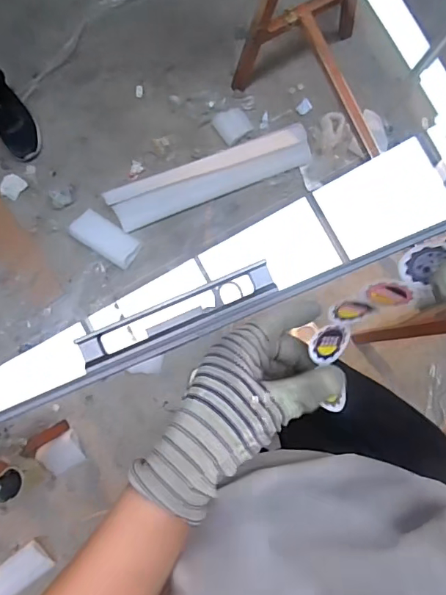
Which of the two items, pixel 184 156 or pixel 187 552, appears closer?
pixel 187 552

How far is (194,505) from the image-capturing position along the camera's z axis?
26.2 cm

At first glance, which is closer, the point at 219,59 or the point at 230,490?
the point at 230,490

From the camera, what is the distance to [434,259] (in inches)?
9.38

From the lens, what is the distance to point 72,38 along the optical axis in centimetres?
136.3

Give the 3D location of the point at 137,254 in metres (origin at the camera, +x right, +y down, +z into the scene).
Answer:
(-0.245, -0.123, 1.320)

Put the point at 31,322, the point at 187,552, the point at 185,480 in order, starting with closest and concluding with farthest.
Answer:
1. the point at 185,480
2. the point at 187,552
3. the point at 31,322

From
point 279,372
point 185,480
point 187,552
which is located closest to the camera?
point 185,480

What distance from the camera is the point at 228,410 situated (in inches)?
10.56

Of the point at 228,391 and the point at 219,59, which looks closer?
the point at 228,391

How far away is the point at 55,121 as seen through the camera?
4.456ft

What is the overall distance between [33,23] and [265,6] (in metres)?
0.735

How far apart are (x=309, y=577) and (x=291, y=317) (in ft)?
0.509

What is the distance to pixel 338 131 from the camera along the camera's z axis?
1.321 meters

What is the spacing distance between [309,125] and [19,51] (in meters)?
0.871

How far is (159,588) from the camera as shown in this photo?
278 mm

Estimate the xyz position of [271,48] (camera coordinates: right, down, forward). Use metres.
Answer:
(0.132, -0.686, 1.271)

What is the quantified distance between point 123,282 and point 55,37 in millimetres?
754

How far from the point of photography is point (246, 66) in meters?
1.243

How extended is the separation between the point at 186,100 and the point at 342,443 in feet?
3.768

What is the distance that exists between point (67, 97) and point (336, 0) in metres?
0.789

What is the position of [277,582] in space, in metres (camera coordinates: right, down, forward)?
(0.030, 0.158, 0.255)

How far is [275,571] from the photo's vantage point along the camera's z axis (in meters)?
0.267
